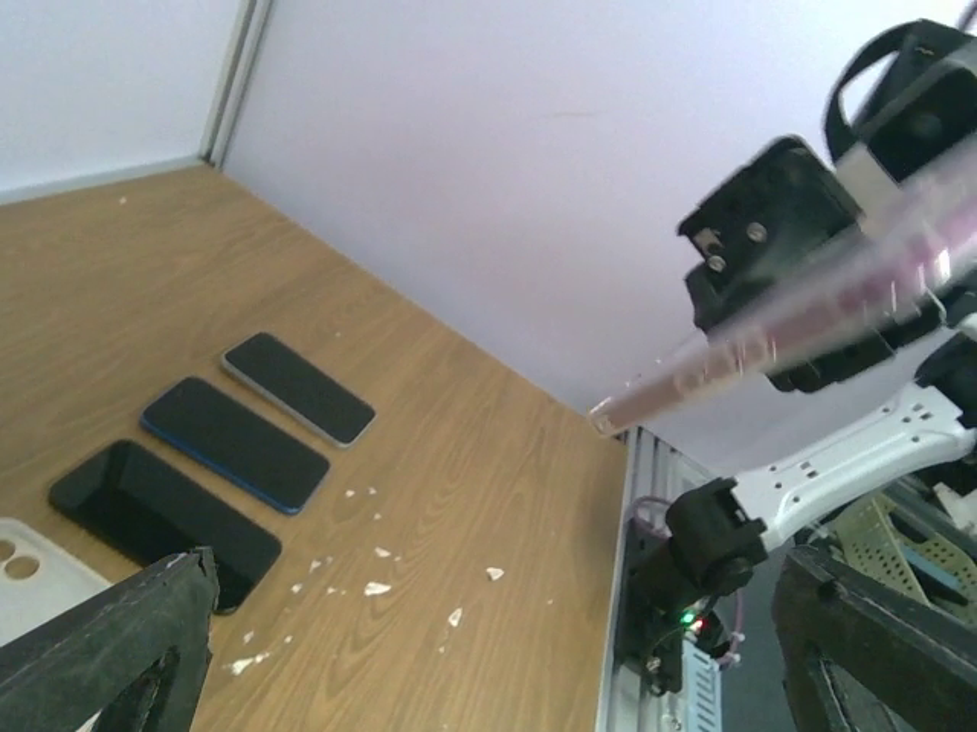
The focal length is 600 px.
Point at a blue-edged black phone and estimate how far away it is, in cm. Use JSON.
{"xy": [194, 418], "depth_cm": 48.8}
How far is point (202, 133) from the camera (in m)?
0.826
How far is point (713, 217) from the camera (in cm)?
27.6
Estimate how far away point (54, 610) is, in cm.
34.0
